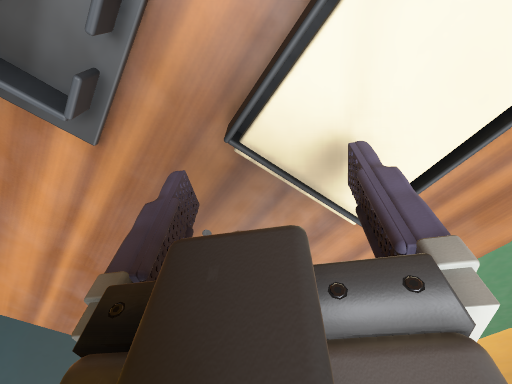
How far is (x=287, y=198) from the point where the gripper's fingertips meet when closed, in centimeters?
7.0

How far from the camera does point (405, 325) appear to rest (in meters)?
0.056

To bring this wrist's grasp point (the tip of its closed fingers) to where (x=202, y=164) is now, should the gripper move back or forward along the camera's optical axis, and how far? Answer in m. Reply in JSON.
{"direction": "forward", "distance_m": 0.048}

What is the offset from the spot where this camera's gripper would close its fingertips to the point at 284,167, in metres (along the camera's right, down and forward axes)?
(0.013, -0.007, 0.021)

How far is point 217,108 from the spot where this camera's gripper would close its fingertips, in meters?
0.062

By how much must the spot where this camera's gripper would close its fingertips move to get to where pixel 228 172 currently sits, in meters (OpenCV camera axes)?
(-0.029, -0.006, 0.052)

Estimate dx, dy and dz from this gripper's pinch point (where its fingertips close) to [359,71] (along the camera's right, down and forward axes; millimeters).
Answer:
(49, -56, -17)

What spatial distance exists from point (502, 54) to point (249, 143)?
5.56 inches

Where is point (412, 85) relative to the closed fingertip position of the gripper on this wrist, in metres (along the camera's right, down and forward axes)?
(0.080, -0.050, -0.014)

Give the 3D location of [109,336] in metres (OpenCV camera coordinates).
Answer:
(-0.038, 0.037, 0.067)

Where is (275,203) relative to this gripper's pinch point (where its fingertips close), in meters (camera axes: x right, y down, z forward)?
(0.010, 0.019, 0.069)

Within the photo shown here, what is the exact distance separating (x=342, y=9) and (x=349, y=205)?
12.5 cm

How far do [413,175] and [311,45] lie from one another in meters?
0.112

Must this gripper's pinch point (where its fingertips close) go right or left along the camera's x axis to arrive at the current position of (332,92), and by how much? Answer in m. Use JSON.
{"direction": "right", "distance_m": 0.037}

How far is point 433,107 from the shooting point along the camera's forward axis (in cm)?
15.1

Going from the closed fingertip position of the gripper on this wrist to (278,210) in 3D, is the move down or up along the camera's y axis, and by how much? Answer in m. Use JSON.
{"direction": "down", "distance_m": 0.026}

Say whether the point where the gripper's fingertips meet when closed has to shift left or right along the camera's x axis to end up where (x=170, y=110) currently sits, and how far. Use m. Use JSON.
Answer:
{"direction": "left", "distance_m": 0.066}

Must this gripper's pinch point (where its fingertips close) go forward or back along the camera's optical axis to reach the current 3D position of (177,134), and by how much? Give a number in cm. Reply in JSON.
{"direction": "forward", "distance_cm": 3.3}

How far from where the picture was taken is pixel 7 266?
298 millimetres

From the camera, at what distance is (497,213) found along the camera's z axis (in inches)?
8.83
